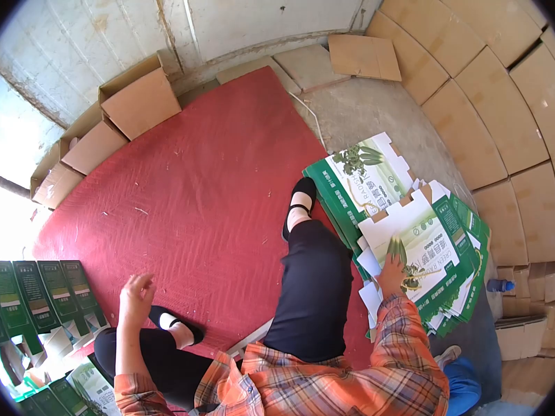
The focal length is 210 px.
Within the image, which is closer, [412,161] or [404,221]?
[404,221]

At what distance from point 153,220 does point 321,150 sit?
0.71 metres

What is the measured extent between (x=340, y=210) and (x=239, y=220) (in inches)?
14.23

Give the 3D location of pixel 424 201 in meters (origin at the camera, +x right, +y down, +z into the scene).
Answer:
(0.604, -0.024, 0.726)

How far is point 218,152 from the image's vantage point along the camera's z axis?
78.2 cm

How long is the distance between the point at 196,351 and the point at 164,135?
2.837 feet

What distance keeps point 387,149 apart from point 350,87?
15.05 inches

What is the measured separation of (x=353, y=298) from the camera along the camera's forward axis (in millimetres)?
702

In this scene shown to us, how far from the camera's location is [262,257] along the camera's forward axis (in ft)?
2.39

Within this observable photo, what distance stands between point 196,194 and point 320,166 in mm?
476

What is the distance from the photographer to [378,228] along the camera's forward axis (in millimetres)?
700

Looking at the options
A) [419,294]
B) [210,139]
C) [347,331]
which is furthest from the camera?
[210,139]

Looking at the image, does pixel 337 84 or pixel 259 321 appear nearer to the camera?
pixel 259 321

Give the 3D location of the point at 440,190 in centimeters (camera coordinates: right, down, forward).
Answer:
(72.0, -7.8, 73.4)

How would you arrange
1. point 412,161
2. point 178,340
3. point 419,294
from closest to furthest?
point 178,340, point 419,294, point 412,161

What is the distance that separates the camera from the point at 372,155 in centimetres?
81.2

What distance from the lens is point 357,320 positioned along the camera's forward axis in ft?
2.30

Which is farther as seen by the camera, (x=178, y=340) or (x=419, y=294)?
(x=419, y=294)

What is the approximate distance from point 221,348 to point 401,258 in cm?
73.7

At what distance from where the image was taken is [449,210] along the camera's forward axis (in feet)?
2.30

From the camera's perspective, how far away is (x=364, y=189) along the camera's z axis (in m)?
0.77

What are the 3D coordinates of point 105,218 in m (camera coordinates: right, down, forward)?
(-0.729, 0.046, 0.682)

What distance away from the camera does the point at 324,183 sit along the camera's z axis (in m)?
0.77
